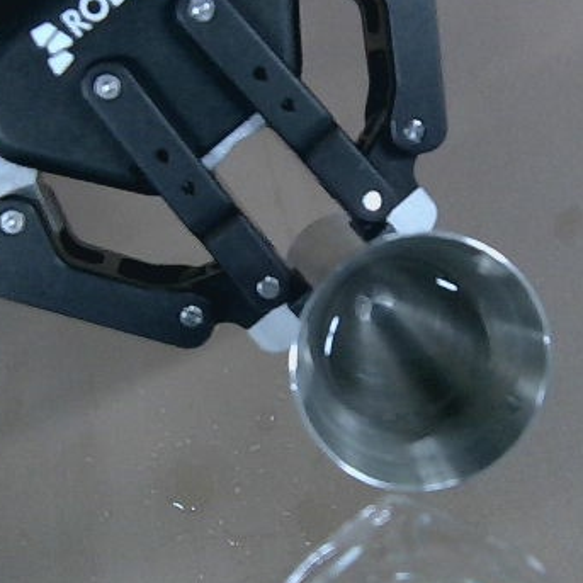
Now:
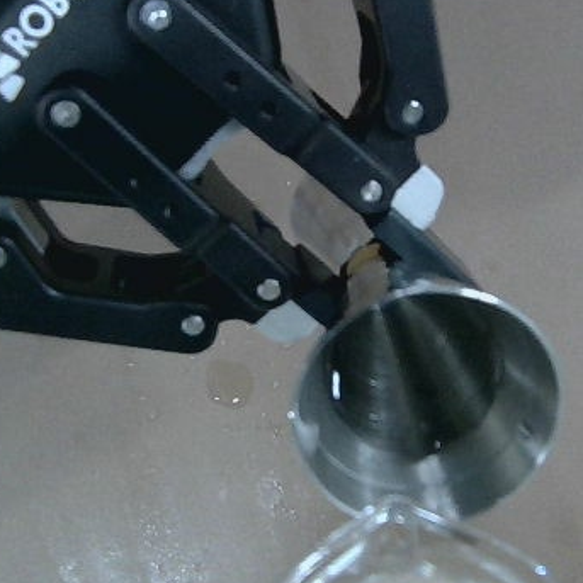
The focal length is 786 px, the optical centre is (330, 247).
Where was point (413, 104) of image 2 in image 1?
[416, 123]
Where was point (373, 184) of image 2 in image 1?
[373, 194]
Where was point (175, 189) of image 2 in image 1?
[196, 170]
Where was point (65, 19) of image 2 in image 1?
[119, 8]
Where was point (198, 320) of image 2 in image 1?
[197, 312]
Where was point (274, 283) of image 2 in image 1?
[274, 281]
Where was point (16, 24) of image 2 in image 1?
[75, 7]
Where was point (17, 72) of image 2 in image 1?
[69, 49]
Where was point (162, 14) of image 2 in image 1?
[206, 7]
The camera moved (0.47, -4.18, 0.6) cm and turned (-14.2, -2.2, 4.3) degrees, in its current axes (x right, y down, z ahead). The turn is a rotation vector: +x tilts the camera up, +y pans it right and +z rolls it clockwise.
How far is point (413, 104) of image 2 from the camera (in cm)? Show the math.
Same point in image 1: (416, 123)
Lens distortion: small
Corrected for the turn = (416, 123) rotated by (14.2, 2.2, -4.3) degrees = (436, -98)
Disparity in y = -98 - 104 = -202 px
Pixels from centre = -98 - 247 = -345 px
Depth = (focal length * move down - pixels from centre * move ahead) / disparity = (786 * (-4.18) - (-345) * 0.6) / (-202) = (-3285.48 - (-207)) / (-202) = -3078.48 / (-202) = 15.2 cm
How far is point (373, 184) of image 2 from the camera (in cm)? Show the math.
Same point in image 1: (373, 194)
Lens distortion: small
Corrected for the turn = (373, 194) rotated by (14.2, 2.2, -4.3) degrees = (394, -14)
Disparity in y = -14 - 184 = -198 px
Pixels from centre = -14 - 247 = -261 px
Depth = (focal length * move down - pixels from centre * move ahead) / disparity = (786 * (-4.18) - (-261) * 0.6) / (-198) = (-3285.48 - (-156.6)) / (-198) = -3128.88 / (-198) = 15.8 cm
